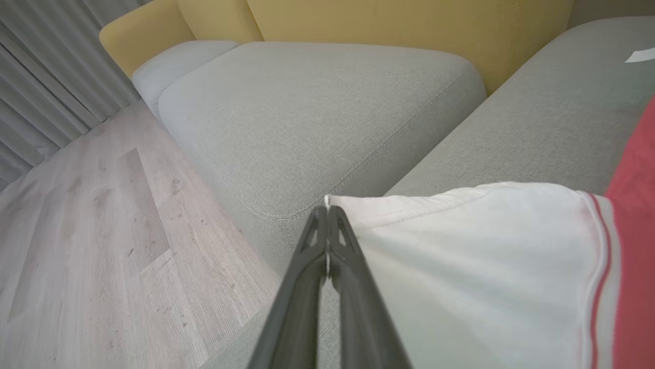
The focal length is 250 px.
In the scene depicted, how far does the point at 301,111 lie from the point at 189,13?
189.5 centimetres

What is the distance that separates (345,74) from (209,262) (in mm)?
685

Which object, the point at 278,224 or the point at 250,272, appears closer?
the point at 278,224

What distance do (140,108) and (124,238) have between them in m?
1.871

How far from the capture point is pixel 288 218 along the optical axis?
361 mm

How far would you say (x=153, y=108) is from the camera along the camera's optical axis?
48.83 inches

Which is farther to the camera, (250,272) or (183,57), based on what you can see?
(183,57)

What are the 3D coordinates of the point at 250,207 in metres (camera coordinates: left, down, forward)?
(0.123, 0.019, 0.398)

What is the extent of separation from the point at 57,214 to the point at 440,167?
2.037m

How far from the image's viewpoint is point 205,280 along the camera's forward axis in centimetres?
75.0

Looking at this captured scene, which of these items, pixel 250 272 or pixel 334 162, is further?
pixel 250 272

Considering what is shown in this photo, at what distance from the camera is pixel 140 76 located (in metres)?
1.502

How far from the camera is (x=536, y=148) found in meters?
0.253

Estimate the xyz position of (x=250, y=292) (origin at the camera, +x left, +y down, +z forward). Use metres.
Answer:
(0.208, 0.265, 0.675)

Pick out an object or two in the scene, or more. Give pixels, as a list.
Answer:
- white sleeve (461,255)

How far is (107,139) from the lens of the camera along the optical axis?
2.014 meters

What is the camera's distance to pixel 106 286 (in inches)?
33.89

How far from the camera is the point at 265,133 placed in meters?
0.477
